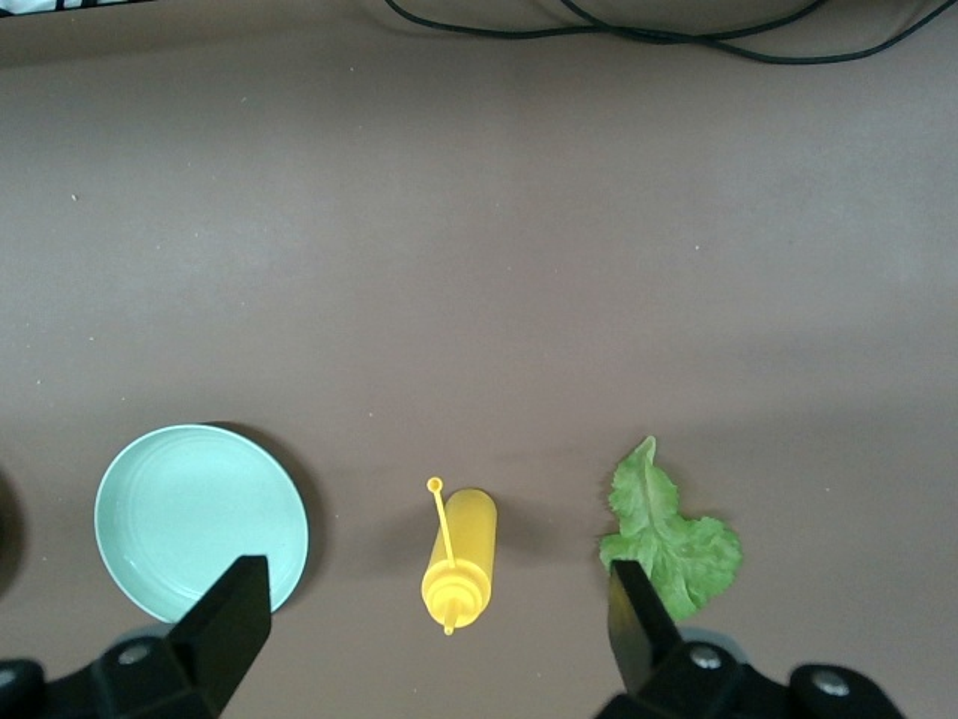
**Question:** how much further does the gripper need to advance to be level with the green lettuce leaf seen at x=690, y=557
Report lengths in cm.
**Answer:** Roughly 33 centimeters.

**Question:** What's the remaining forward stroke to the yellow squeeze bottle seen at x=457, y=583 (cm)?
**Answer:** Roughly 21 centimeters.

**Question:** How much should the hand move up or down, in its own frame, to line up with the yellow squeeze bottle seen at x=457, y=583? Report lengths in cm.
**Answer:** Down: 11 centimeters.

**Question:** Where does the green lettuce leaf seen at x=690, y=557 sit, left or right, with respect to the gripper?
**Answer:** Right.

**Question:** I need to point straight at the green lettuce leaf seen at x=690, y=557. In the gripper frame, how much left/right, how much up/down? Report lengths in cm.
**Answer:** Right: 20 centimeters and down: 15 centimeters.

